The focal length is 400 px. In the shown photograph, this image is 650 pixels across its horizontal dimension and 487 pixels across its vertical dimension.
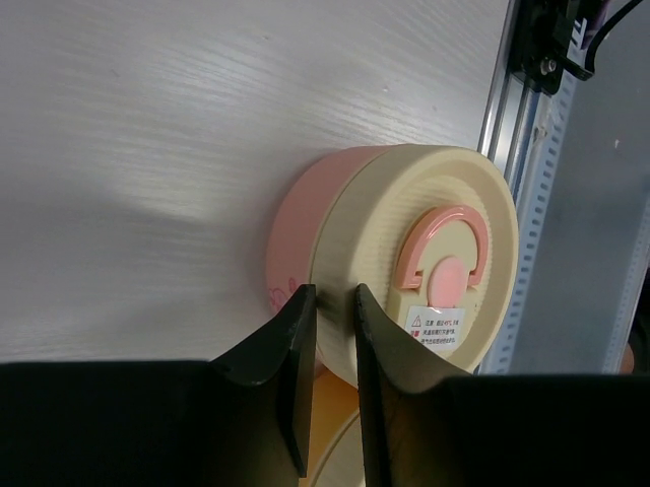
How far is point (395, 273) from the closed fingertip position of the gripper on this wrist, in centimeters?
2.7

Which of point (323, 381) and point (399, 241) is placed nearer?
point (399, 241)

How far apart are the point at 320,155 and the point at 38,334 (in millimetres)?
136

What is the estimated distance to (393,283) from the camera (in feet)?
0.519

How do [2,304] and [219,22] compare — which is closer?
[2,304]

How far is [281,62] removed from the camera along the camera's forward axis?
0.173m

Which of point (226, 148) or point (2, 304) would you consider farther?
point (226, 148)

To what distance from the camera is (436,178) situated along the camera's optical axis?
16.2cm

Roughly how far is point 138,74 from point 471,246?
15.1cm

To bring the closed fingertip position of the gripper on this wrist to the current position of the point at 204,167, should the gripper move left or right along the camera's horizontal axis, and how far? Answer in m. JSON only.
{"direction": "left", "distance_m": 0.052}

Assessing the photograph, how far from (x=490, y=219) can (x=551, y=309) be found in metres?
0.310

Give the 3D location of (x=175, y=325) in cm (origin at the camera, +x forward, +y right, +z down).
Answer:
(16.6, -6.5, 3.4)

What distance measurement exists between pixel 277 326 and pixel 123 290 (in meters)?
0.081

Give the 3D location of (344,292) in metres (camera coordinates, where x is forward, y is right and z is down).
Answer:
(0.142, 0.005, 0.017)

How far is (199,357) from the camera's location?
176 mm

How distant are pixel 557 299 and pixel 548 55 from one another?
26.8 cm

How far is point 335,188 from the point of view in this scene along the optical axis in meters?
0.159

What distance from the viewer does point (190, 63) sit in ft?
0.487

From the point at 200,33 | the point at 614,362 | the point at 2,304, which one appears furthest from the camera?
the point at 614,362

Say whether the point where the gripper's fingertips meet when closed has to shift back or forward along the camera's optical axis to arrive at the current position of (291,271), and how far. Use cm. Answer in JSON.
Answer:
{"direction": "forward", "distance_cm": 1.9}

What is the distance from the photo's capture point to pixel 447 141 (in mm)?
261

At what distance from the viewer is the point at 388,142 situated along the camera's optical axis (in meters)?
0.225

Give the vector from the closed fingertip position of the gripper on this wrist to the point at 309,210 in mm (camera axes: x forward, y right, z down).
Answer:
(17, -10, -33)

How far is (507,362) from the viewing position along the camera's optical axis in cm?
38.8

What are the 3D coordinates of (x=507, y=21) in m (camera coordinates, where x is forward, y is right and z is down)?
(0.276, 0.125, -0.157)

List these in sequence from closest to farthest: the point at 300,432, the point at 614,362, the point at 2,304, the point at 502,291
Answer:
the point at 300,432, the point at 2,304, the point at 502,291, the point at 614,362

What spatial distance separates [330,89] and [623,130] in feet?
1.471
